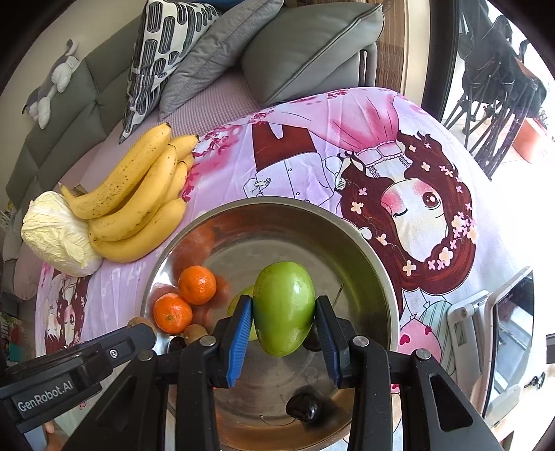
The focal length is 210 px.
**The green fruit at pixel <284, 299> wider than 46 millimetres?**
No

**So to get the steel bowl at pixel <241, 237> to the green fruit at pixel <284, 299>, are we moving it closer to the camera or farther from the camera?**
Closer

